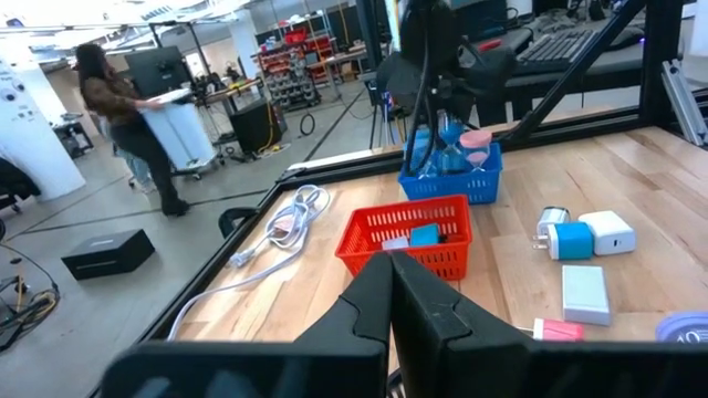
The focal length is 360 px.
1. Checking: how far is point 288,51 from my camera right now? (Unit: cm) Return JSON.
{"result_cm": 477.3}
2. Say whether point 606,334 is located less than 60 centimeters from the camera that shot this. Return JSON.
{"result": true}
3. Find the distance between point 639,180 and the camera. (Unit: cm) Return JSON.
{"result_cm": 47.2}
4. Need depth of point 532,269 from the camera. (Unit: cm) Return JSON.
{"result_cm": 38.2}
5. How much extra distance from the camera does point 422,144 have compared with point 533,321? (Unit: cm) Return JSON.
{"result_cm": 21.9}
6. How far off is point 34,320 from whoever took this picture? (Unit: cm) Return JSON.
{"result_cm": 231.9}
